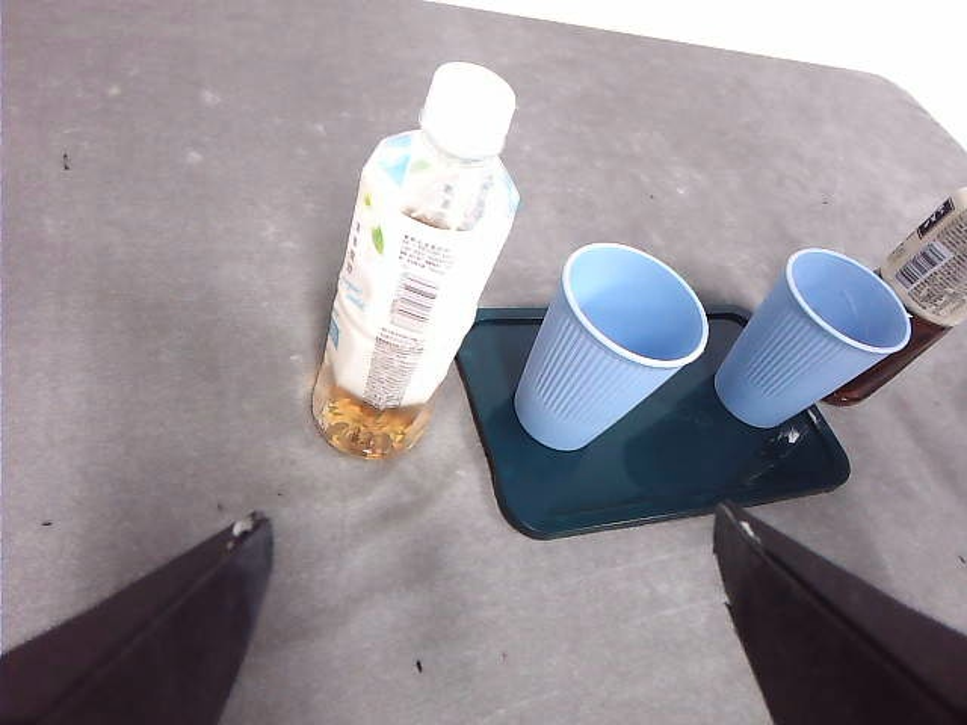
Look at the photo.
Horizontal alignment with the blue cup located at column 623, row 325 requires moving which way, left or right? right
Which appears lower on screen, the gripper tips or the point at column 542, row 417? the gripper tips
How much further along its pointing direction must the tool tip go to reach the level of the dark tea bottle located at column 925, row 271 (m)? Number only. 0.325
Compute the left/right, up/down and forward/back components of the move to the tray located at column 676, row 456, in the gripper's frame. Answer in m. 0.115 to the right / 0.140 down / 0.288 forward
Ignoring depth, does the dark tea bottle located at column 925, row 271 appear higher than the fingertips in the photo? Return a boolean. true
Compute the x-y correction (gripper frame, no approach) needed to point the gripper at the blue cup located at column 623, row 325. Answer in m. 0.075 to the right / 0.050 down
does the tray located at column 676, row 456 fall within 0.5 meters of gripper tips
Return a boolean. true
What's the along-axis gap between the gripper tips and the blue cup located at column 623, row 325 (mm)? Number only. 284
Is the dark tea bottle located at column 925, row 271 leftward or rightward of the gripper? right
